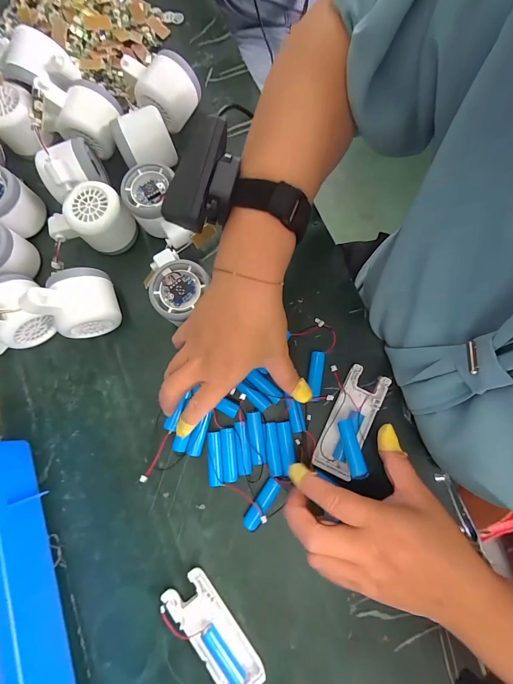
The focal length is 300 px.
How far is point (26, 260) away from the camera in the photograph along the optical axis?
1.105ft

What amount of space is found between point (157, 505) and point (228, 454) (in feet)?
0.288

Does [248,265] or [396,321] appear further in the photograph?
[396,321]

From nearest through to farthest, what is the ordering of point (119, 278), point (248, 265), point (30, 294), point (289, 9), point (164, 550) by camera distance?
point (248, 265) < point (30, 294) < point (164, 550) < point (119, 278) < point (289, 9)

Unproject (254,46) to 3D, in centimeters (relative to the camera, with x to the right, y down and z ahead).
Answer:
(-0.4, -56.0, 57.7)

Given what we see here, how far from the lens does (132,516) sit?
0.986ft

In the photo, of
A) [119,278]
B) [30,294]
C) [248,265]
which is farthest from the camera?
[119,278]

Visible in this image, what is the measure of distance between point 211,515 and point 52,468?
0.553 ft

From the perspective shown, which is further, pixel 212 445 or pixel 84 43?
pixel 84 43

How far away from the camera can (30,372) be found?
1.077ft

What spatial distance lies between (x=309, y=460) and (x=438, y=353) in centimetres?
15.1

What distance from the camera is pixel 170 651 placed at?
0.893ft

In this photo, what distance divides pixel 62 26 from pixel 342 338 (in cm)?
50.4

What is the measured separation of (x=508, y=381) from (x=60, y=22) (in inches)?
23.80

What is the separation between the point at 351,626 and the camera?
0.899ft

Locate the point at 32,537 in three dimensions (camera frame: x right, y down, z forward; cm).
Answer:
(-20.8, 18.1, 28.2)

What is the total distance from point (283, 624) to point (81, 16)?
2.287 ft

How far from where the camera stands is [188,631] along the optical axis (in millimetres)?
273

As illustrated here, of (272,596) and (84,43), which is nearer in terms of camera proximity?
(272,596)

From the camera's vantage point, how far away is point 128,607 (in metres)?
0.283

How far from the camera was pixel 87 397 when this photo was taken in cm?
32.3

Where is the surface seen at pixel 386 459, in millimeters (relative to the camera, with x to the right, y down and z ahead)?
(111, 101, 261)

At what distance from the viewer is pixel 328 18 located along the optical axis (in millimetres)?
198
